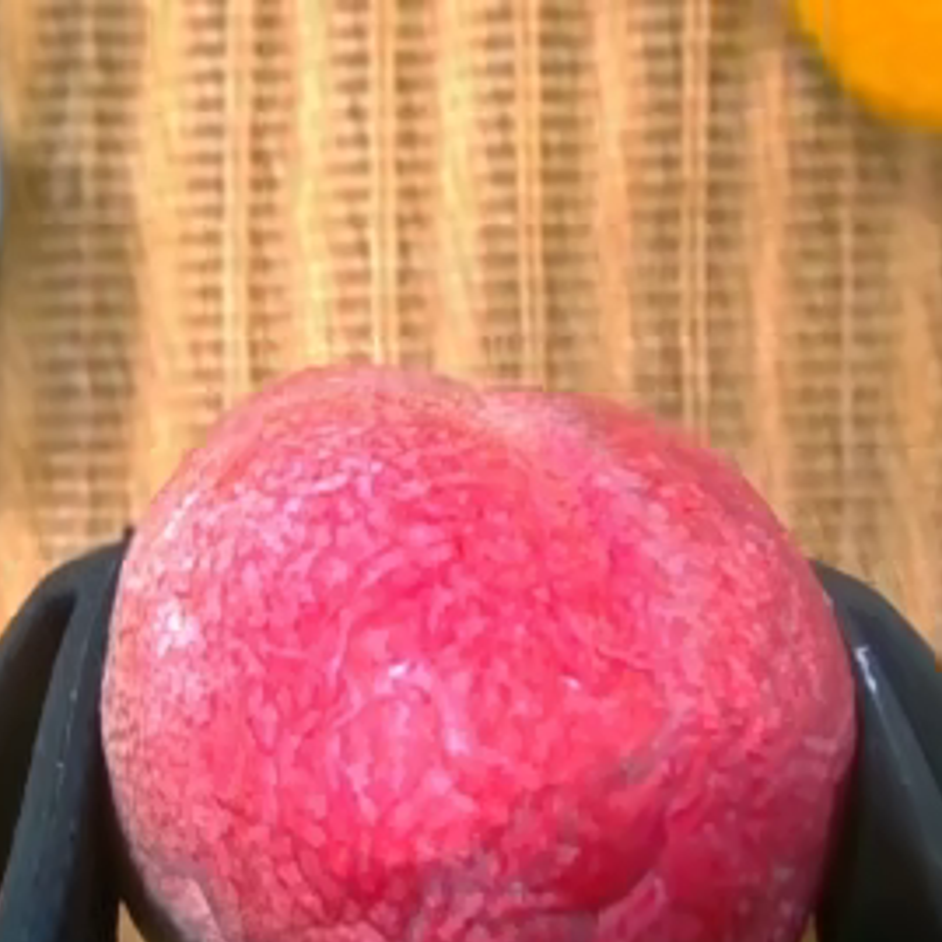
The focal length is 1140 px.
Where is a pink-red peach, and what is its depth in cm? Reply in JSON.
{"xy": [481, 705], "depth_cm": 8.4}
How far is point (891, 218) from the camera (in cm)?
21.2
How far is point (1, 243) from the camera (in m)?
0.219
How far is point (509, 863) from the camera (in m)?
0.083
